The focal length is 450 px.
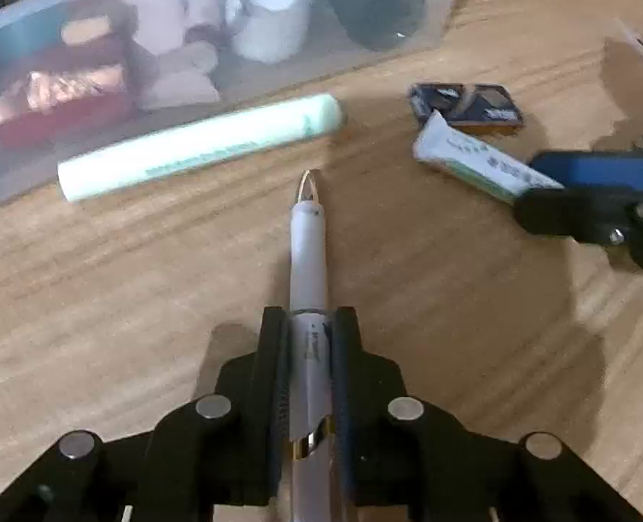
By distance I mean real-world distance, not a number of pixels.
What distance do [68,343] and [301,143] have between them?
11.2 centimetres

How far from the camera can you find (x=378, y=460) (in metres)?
0.075

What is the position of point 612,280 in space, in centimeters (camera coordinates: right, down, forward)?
(11.8, 1.1, 15.4)

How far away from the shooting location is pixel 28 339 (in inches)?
4.74

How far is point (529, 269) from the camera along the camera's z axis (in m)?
0.152

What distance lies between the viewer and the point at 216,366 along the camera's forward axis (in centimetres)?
12.6

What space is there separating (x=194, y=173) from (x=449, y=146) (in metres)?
0.095

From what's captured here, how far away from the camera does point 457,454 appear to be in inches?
2.72

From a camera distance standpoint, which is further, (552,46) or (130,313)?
(552,46)

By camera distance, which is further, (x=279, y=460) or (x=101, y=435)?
(x=101, y=435)

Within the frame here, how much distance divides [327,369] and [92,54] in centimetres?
11.7

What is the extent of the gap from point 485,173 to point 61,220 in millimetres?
155

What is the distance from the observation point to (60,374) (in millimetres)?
117

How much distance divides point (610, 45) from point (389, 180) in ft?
0.794

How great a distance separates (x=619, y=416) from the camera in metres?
0.127

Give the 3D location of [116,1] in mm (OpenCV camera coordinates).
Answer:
(-59, -73, 103)

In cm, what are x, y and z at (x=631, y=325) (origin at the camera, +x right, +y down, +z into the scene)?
(12.2, 2.9, 14.5)

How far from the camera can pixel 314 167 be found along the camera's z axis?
0.164 metres

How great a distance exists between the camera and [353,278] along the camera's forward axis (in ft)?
0.473

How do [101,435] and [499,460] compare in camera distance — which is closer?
[499,460]

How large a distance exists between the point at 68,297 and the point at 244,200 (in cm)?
7.0

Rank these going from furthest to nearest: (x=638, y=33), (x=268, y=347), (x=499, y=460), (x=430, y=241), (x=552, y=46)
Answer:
1. (x=638, y=33)
2. (x=552, y=46)
3. (x=430, y=241)
4. (x=268, y=347)
5. (x=499, y=460)

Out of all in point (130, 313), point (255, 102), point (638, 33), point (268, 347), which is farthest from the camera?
point (638, 33)
